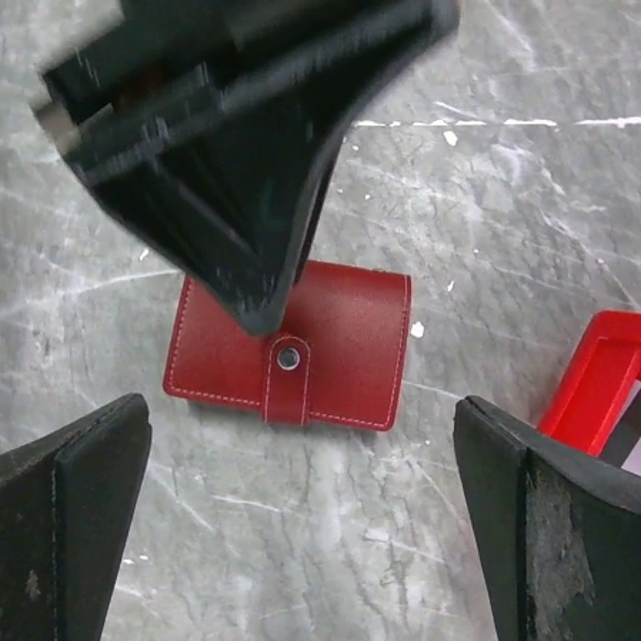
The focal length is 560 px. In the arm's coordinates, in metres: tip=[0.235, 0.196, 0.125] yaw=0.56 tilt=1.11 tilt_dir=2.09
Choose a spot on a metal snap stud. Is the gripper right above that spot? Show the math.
Metal snap stud: at (287, 357)
Where the gripper would land: (291, 431)
Offset right in the image: about -0.003 m
Offset up in the image: about 0.029 m
Image right, in the arm's axes = (cos(yaw), sin(yaw)) = (cos(0.56), sin(0.56)) = (0.847, 0.531)
Image up, in the arm's axes = (-sin(yaw), cos(yaw)) = (-0.531, 0.847)
Move = offset right * image right + offset up * image up = -0.003 * (0.847, 0.531) + 0.029 * (-0.531, 0.847) = (-0.018, 0.023) m
New position = tip + move = (0.235, 0.196) + (-0.018, 0.023) = (0.217, 0.219) m
Length of the move = sqrt((-0.018)^2 + 0.023^2) = 0.029 m
Lined up (within 0.02 m)? 0.029 >= 0.02, so no
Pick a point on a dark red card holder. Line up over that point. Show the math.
Dark red card holder: at (331, 364)
Where the gripper would land: (291, 431)
Offset right in the image: about 0.017 m
Offset up in the image: about 0.028 m
Image right, in the arm's axes = (cos(yaw), sin(yaw)) = (cos(0.56), sin(0.56)) = (0.847, 0.531)
Image up, in the arm's axes = (-sin(yaw), cos(yaw)) = (-0.531, 0.847)
Move = offset right * image right + offset up * image up = 0.017 * (0.847, 0.531) + 0.028 * (-0.531, 0.847) = (0.000, 0.033) m
New position = tip + move = (0.235, 0.196) + (0.000, 0.033) = (0.235, 0.229) m
Length of the move = sqrt(0.000^2 + 0.033^2) = 0.033 m
Already lined up (within 0.02 m)? 0.033 >= 0.02, so no
